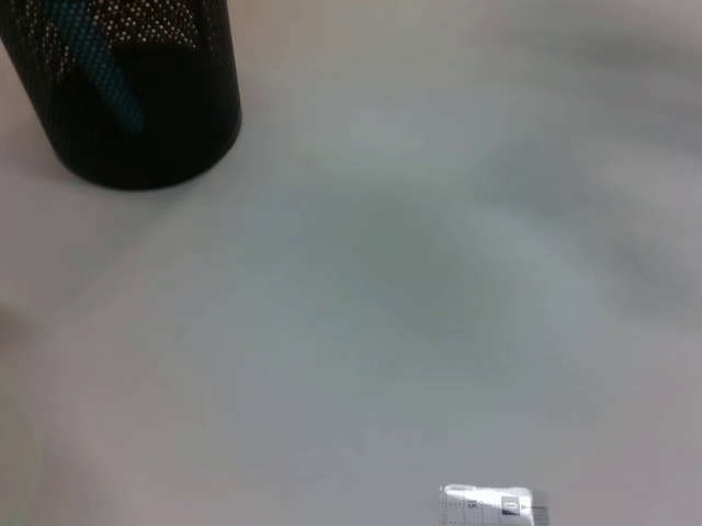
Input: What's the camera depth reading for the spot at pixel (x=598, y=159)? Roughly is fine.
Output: 29 centimetres.
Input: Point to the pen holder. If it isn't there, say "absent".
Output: (x=133, y=99)
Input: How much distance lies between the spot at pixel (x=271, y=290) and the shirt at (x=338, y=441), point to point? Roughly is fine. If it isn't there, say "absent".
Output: absent
